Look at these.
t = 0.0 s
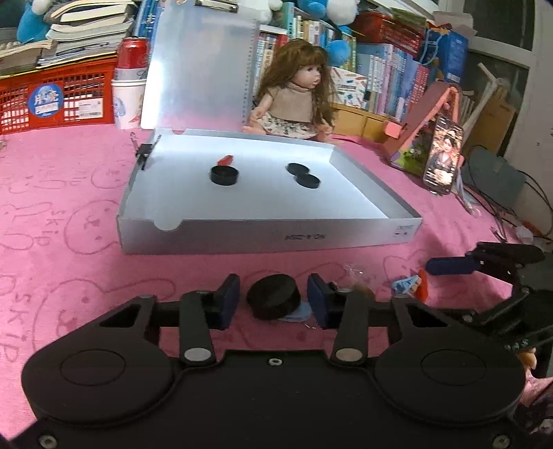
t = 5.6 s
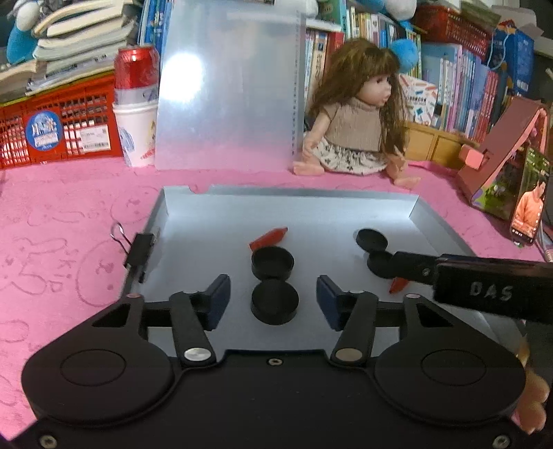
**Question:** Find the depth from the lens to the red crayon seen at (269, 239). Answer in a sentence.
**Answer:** Relative to the camera, the red crayon seen at (269, 239) sits at a depth of 22.7 cm.

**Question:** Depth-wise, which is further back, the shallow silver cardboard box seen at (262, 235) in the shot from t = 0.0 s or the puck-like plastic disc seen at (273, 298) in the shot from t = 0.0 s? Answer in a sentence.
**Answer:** Of the shallow silver cardboard box seen at (262, 235) in the shot from t = 0.0 s and the puck-like plastic disc seen at (273, 298) in the shot from t = 0.0 s, the one with the larger depth is the shallow silver cardboard box.

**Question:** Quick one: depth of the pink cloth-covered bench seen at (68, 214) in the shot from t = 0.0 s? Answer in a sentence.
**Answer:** The pink cloth-covered bench seen at (68, 214) in the shot from t = 0.0 s appears at a camera distance of 19.1 cm.

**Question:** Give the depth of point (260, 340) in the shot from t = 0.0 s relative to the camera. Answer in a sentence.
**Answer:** The range from the camera to point (260, 340) in the shot from t = 0.0 s is 14.5 cm.

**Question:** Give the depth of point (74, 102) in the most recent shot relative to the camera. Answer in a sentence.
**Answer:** The distance from the camera to point (74, 102) in the most recent shot is 30.7 cm.

